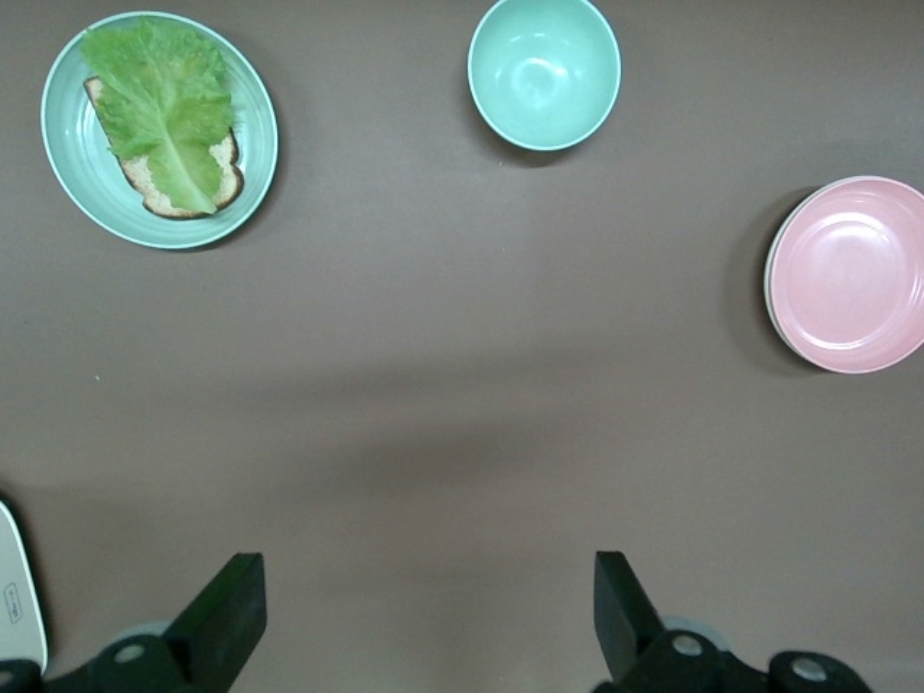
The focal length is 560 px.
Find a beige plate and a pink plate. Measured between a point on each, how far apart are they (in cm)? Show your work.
Beige plate: at (768, 298), depth ≈ 56.7 cm
Pink plate: at (851, 276), depth ≈ 57.9 cm
Difference in the image plane ≈ 9.6 cm
Depth difference = 57.9 − 56.7 = 1.2 cm
Total distance = √(difference in the image plane² + depth difference²) = √(9.6² + 1.2²) = 9.7 cm
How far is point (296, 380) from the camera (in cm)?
56.2
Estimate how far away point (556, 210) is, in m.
0.554
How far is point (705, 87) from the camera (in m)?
0.545
